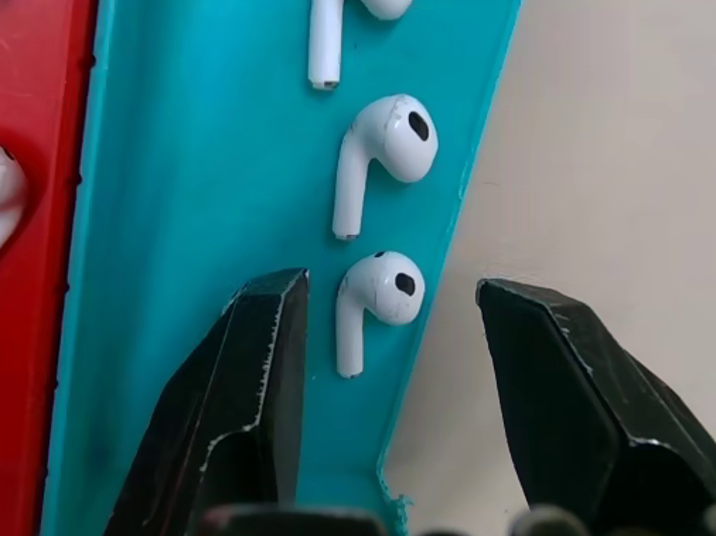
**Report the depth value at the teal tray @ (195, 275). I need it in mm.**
113 mm

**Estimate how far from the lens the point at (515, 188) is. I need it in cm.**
13.7 cm

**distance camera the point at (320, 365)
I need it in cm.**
13.1 cm

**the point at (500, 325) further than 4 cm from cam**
Yes

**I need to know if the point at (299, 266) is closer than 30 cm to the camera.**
Yes

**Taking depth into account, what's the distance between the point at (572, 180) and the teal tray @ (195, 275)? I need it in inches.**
3.8 in

